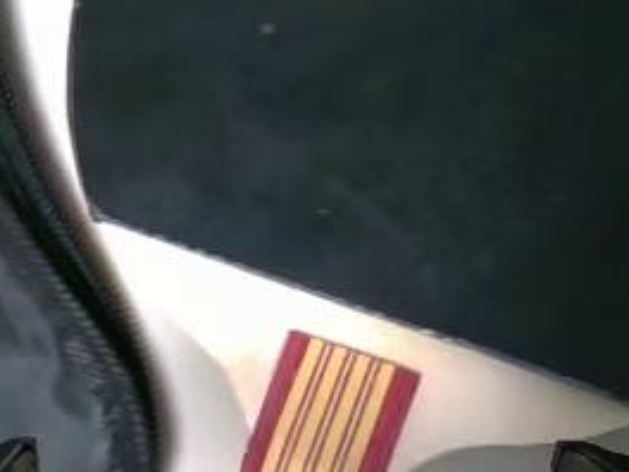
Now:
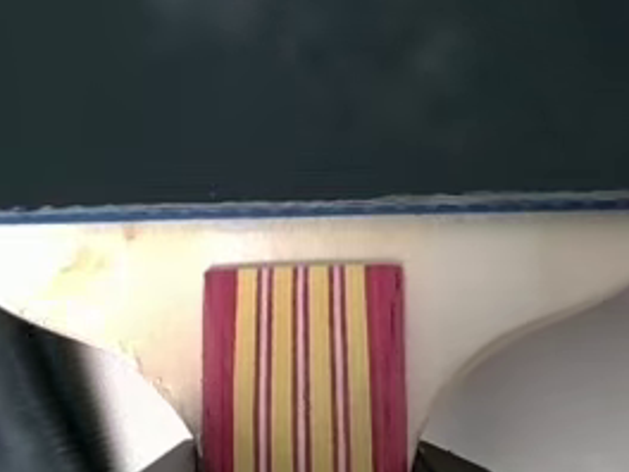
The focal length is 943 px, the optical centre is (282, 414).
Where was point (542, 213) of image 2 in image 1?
moved
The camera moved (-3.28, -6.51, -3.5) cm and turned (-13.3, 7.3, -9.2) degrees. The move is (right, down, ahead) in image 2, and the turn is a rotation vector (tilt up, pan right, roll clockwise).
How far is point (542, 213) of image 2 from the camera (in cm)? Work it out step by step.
Same point in image 1: it moved, so can't triangulate
Estimated depth ≈ 11.3 cm
